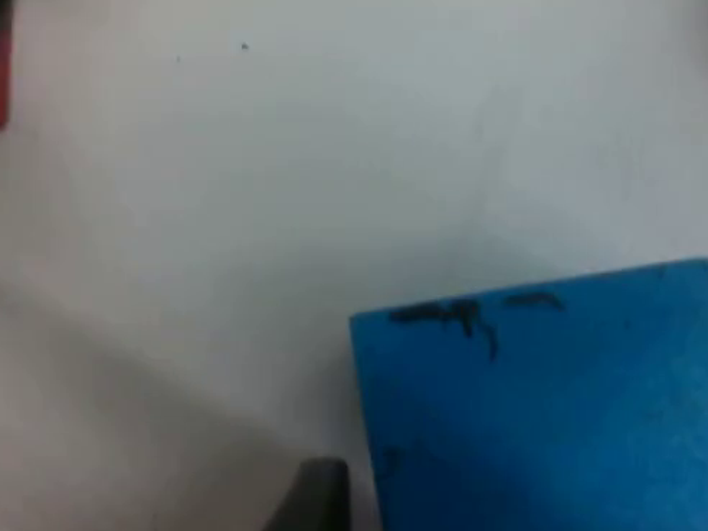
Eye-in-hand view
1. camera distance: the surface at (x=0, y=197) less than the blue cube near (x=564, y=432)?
No.
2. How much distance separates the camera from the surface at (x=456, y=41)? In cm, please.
Roughly 17.1 centimeters.
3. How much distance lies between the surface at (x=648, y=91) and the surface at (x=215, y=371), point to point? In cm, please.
I get 9.7 centimeters.
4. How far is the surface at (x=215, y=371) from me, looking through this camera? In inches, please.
6.5 inches from the camera.
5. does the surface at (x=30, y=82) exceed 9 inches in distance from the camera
No.
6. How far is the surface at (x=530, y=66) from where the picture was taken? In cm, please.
About 16.9 centimeters from the camera.
